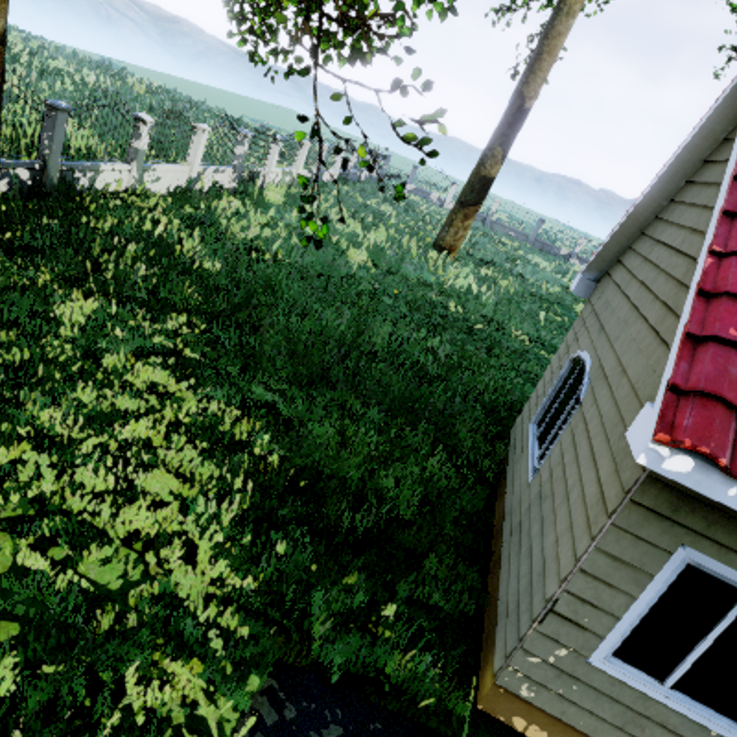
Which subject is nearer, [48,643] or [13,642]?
[13,642]

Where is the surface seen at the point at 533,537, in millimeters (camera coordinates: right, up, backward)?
(1773, -1843, -6617)

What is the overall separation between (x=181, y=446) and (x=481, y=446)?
210 inches

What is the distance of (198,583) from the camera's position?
545 centimetres

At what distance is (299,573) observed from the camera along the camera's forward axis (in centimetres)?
606

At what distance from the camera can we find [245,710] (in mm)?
4618

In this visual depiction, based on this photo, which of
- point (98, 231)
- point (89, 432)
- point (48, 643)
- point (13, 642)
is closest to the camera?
point (13, 642)

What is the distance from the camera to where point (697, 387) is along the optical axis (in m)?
4.21

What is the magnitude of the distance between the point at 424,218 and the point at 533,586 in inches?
1200

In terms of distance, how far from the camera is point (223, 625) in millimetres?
5309

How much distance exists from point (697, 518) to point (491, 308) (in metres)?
15.8

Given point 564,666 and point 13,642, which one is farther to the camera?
point 564,666

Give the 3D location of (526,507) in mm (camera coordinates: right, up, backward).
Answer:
(1926, -1730, -7520)

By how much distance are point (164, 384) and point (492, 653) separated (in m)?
5.38

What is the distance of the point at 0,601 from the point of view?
14.1 ft

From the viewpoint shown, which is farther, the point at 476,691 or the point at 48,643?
the point at 476,691

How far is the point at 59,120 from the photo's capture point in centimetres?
1256

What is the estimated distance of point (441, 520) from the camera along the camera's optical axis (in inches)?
314

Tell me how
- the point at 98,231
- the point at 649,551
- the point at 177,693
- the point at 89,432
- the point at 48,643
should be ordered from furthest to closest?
the point at 98,231 → the point at 89,432 → the point at 649,551 → the point at 177,693 → the point at 48,643

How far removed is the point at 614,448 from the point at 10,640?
205 inches

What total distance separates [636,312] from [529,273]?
2393cm

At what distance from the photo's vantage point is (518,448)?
968cm

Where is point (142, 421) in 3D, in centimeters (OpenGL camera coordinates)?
(-277, -64, -700)
